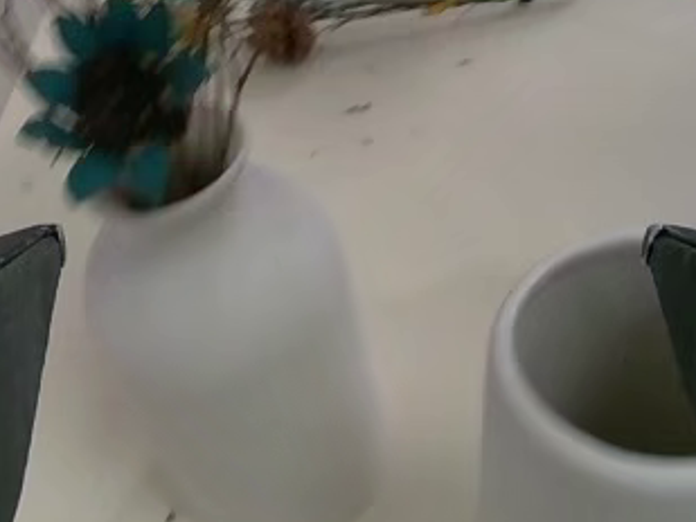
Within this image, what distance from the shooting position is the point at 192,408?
0.231 m

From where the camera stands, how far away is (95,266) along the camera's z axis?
22.9cm

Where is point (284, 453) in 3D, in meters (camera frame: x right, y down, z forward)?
(-0.018, 0.053, 0.249)

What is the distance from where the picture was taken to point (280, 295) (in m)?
0.223

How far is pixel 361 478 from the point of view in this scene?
0.278m

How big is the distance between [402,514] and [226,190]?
126 mm

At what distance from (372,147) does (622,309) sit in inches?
9.31

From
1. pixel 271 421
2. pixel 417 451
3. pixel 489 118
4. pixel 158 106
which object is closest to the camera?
pixel 158 106

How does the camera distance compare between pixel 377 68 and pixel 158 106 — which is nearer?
pixel 158 106

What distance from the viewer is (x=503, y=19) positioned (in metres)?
0.456

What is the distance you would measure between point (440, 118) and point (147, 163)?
0.247m

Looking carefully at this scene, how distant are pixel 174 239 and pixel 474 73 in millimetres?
255

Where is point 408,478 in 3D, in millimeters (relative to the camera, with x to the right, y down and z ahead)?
(19, 68, 290)

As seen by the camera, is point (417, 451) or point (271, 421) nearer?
point (271, 421)

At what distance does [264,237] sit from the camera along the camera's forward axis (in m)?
0.222

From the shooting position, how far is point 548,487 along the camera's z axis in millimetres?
156

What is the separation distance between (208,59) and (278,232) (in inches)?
2.06

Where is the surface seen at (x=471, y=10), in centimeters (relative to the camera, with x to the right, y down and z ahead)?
(6.5, -13.3, 46.7)

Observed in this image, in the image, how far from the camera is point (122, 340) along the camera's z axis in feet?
0.742

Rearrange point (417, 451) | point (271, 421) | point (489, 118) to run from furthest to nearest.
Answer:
point (489, 118) → point (417, 451) → point (271, 421)

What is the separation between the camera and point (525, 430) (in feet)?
0.501

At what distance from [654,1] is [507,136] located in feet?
0.384

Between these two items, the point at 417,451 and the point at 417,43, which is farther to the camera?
the point at 417,43
